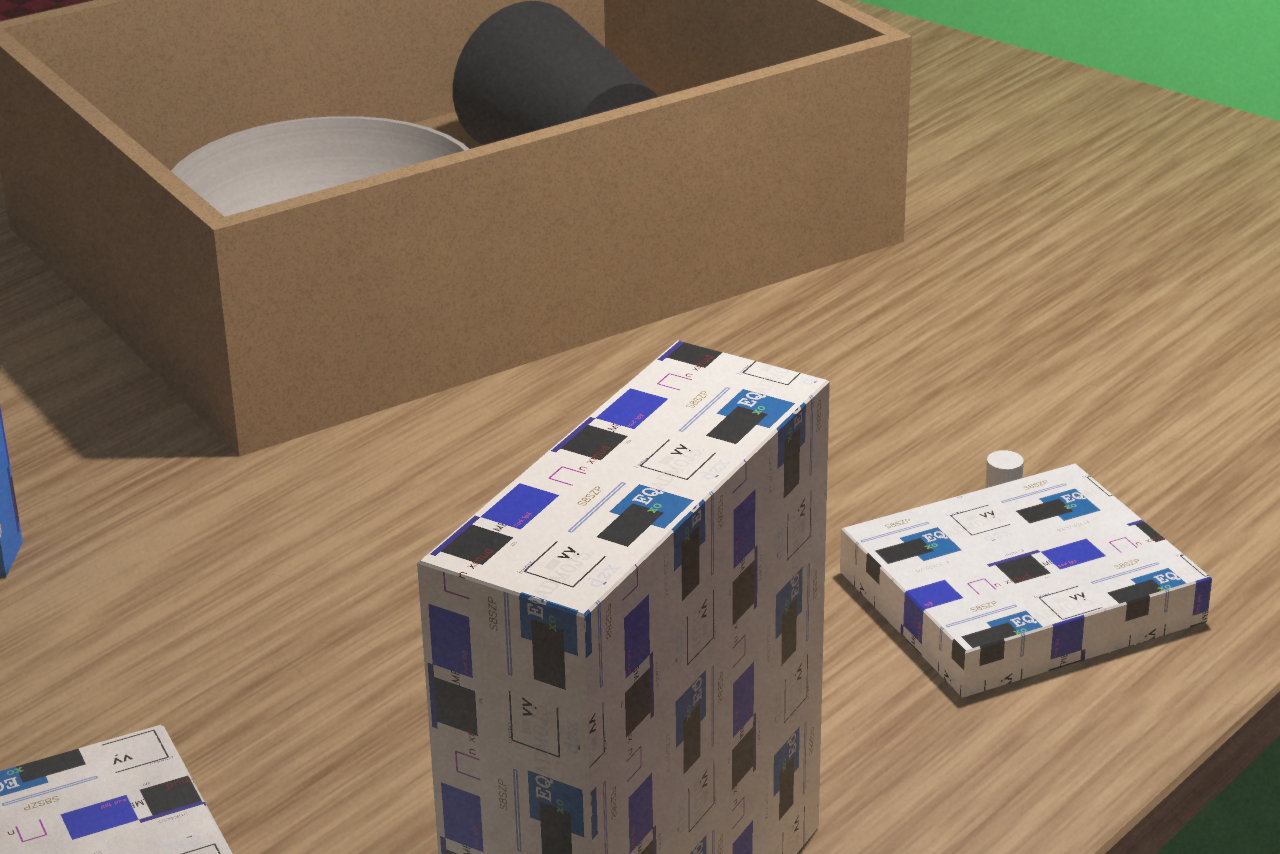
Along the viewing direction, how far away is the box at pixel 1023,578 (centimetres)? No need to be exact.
Roughly 108 cm from the viewpoint.
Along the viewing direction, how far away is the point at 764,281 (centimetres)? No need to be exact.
Roughly 136 cm from the viewpoint.
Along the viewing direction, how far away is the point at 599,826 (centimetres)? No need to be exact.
Roughly 80 cm from the viewpoint.
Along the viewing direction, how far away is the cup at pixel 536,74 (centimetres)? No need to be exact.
Roughly 142 cm from the viewpoint.
